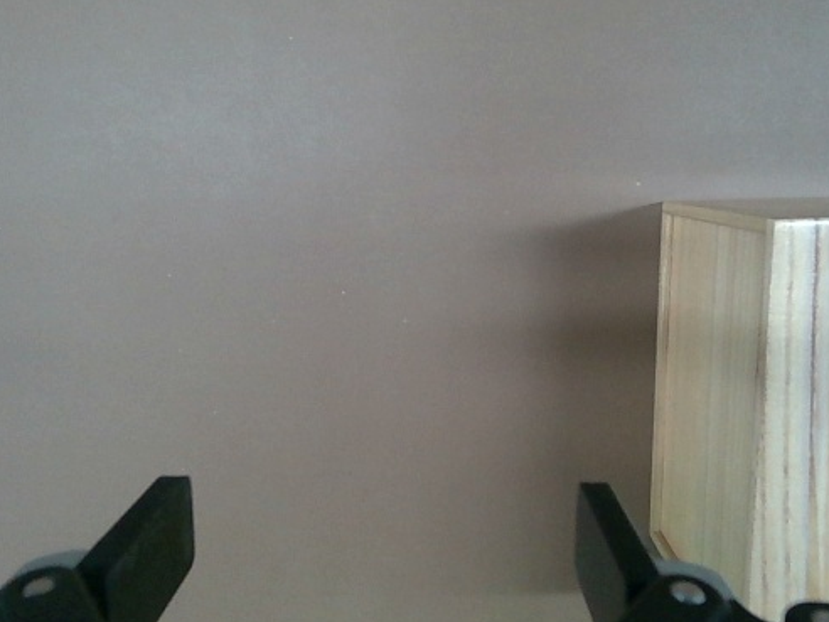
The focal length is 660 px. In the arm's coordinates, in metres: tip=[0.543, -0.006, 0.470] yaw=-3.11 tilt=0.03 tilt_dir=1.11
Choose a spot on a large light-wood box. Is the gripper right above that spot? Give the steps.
Large light-wood box: pixel (809, 418)
Going straight down, the gripper lands at: (424, 280)
Error right in the picture: about 0.262 m
Error up in the picture: about -0.070 m
Picture right, in the arm's axes = (cos(yaw), sin(yaw)) = (cos(-3.11), sin(-3.11)) = (-1.000, -0.032)
Picture up, in the arm's axes = (-sin(yaw), cos(yaw)) = (0.032, -1.000)
Move = error right * picture right + error up * picture up = 0.262 * (-1.000, -0.032) + (-0.070) * (0.032, -1.000) = (-0.264, 0.062) m
New position = tip + move = (0.543, -0.006) + (-0.264, 0.062) = (0.279, 0.056) m
Distance to move = sqrt((-0.264)^2 + 0.062^2) = 0.271 m
Lined up (within 0.02 m)? 0.271 >= 0.02, so no
